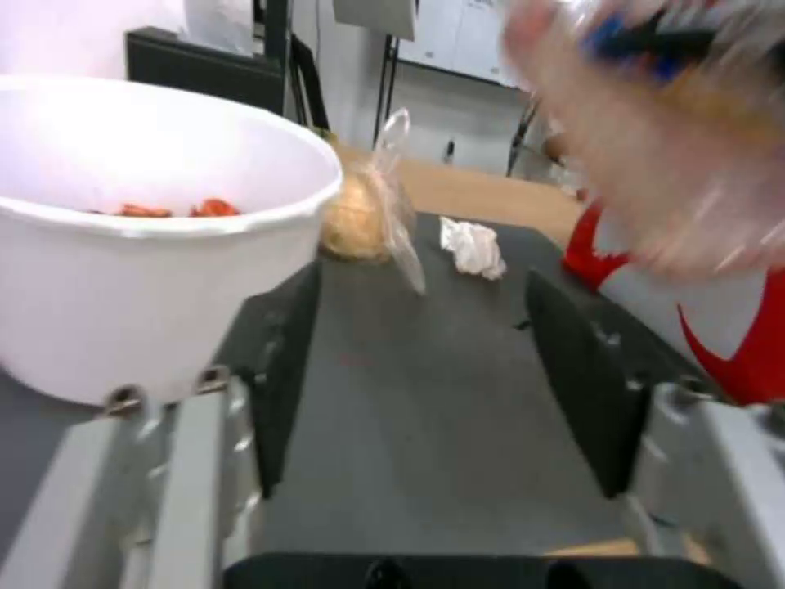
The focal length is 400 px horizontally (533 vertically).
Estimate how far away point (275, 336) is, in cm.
8.7
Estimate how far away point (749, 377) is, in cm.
33.4
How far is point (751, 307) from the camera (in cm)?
31.8
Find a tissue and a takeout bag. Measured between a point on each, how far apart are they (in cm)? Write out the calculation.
Tissue: at (473, 247), depth ≈ 42.2 cm
Takeout bag: at (736, 343), depth ≈ 33.6 cm
Difference in the image plane ≈ 21.9 cm
Depth difference = 42.2 - 33.6 = 8.6 cm
Total distance = √(difference in the image plane² + depth difference²) = √(21.9² + 8.6²) = 23.5 cm
